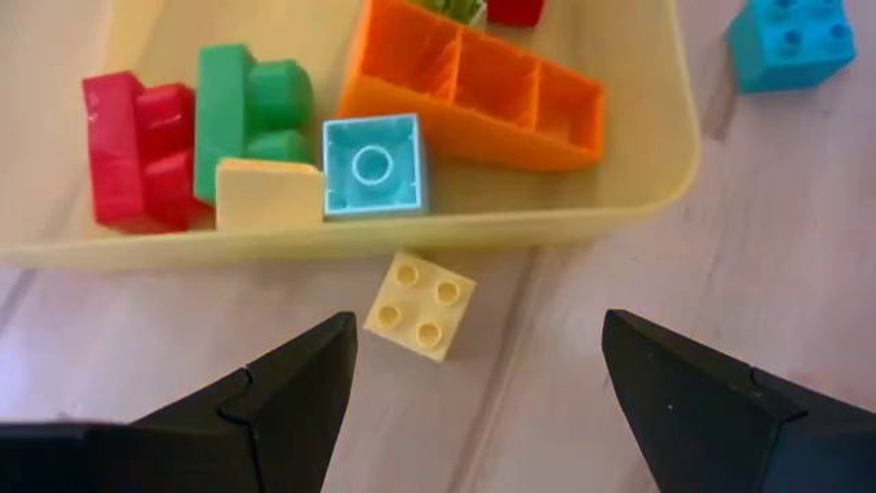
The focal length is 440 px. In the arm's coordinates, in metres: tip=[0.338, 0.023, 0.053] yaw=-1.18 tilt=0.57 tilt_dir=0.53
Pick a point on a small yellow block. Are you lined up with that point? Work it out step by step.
Small yellow block: at (420, 303)
Going straight down, the gripper lands at: (483, 335)
Error right in the picture ≈ -0.021 m
Error up in the picture ≈ 0.011 m
Picture right, in the arm's axes = (cos(yaw), sin(yaw)) = (cos(-1.18), sin(-1.18)) = (0.381, -0.925)
Picture up, in the arm's axes = (-sin(yaw), cos(yaw)) = (0.925, 0.381)
Move = error right · picture right + error up · picture up = -0.021 · (0.381, -0.925) + 0.011 · (0.925, 0.381) = (0.002, 0.024) m
Target = tip + move = (0.338, 0.023) + (0.002, 0.024) = (0.340, 0.047) m
Length of the move = √(0.002² + 0.024²) = 0.024 m
Lined up (within 0.02 m)? 0.024 ≥ 0.02, so no
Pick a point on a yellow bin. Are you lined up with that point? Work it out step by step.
Yellow bin: at (612, 39)
Going straight down, the gripper lands at: (483, 335)
Error right in the picture ≈ 0.060 m
Error up in the picture ≈ 0.128 m
Picture right, in the arm's axes = (cos(yaw), sin(yaw)) = (cos(-1.18), sin(-1.18)) = (0.381, -0.925)
Picture up, in the arm's axes = (-sin(yaw), cos(yaw)) = (0.925, 0.381)
Move = error right · picture right + error up · picture up = 0.060 · (0.381, -0.925) + 0.128 · (0.925, 0.381) = (0.141, -0.007) m
Target = tip + move = (0.338, 0.023) + (0.141, -0.007) = (0.479, 0.016) m
Length of the move = √(0.141² + (-0.007)²) = 0.141 m
Lined up (within 0.02 m)? 0.141 ≥ 0.02, so no
